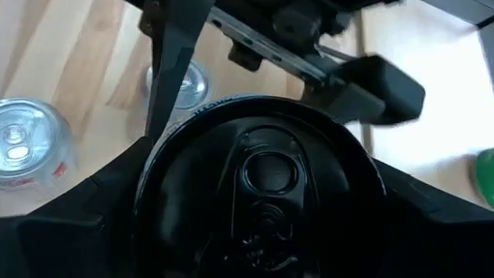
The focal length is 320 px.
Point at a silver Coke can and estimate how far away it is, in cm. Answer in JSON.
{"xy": [19, 141], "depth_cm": 20.5}
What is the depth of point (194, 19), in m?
0.145
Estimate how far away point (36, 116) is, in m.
0.214
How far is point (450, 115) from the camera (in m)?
0.331
